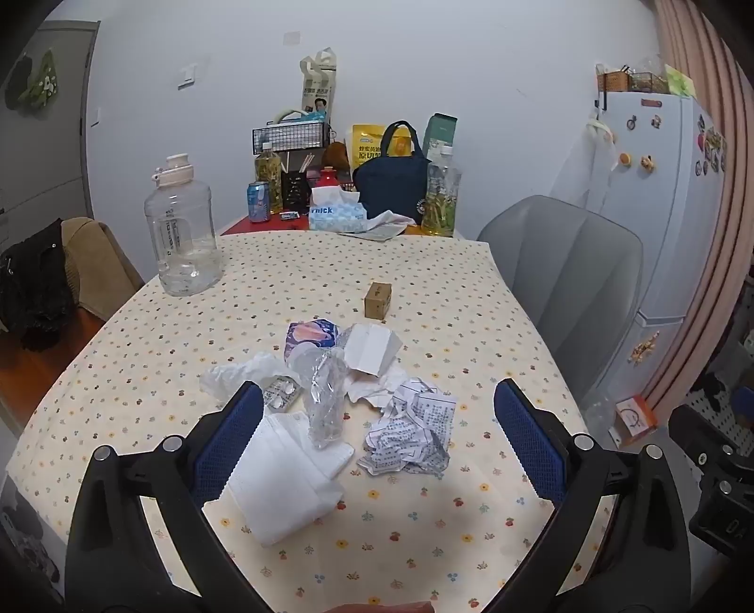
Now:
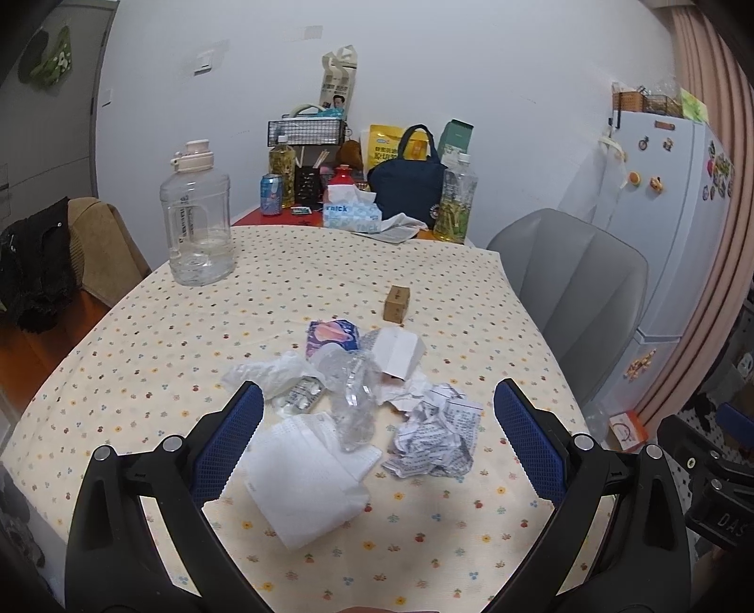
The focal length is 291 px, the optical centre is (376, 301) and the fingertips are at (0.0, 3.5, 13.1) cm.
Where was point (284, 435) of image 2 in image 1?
[259, 434]
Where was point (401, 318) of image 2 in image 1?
[383, 315]
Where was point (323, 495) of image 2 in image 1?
[296, 492]
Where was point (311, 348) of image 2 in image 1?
[288, 348]
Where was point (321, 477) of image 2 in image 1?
[293, 475]
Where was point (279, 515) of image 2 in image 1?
[254, 512]
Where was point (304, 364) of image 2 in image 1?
[277, 364]
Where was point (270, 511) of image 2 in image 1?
[246, 509]
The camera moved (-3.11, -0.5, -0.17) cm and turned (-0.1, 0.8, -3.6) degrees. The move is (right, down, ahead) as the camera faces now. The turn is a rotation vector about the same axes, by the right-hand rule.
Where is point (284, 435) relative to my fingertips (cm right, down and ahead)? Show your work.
Same point in image 1: (259, 434)
Lens distortion: too large to triangulate
Depth by eye ≈ 20.3 cm
Right of the camera ≈ -7.2 cm
Down from the camera ≈ 10.5 cm
Offset = (right, down, depth) - fingertips = (-7.2, 10.5, 20.3) - (0.0, 3.5, 13.1) = (-7.2, 7.0, 7.2) cm
Between the fingers? no
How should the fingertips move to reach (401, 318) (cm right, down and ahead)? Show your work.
Same point in image 1: (383, 315)
Lens distortion: small
Without the rotation = (383, 315) rotated by (0.1, -0.8, 3.6) degrees = (378, 315)
Parallax in x = 378 - 401 = -23 px
Pixels from centre = 378 - 376 = 2 px
Depth = (focal length * move right - pixels from centre * move ahead) / parallax = (291 * (-3.11) - 2 * (-0.17)) / (-23) = (-905.01 - (-0.34)) / (-23) = -904.67 / (-23) = 39.3 cm
Right of the camera = (x - centre x) * depth / focal length = (401 - 376) * 39.3 / 291 = 3.4 cm
Down from the camera = (y - centre y) * depth / focal length = (318 - 301) * 39.3 / 291 = 2.3 cm
Offset = (right, down, depth) - fingertips = (3.4, 2.3, 39.3) - (0.0, 3.5, 13.1) = (3.4, -1.2, 26.2) cm
Between the fingers? no
